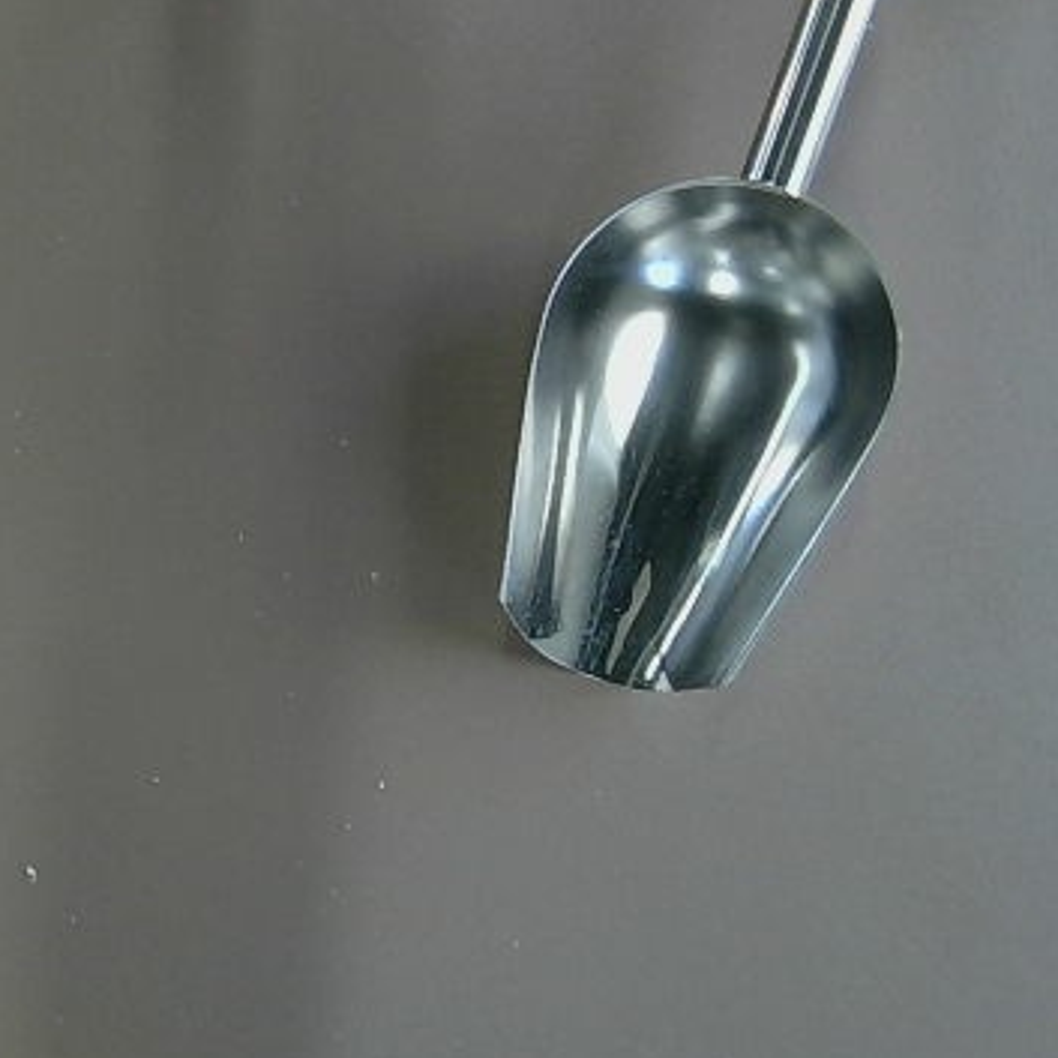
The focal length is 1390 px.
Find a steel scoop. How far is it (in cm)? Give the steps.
Position in the image: (696, 472)
Endpoints: (633, 204), (897, 346)
Apparent size = sqrt((897 - 633)^2 + (346 - 204)^2) = 300 px
Physical size: about 8.2 cm
Distance = focal length * physical size / apparent size = 1390 * 8.2 / 300 = 38.0 cm
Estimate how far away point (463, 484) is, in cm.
43.1
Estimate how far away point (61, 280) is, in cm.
44.8
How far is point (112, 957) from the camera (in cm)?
43.2
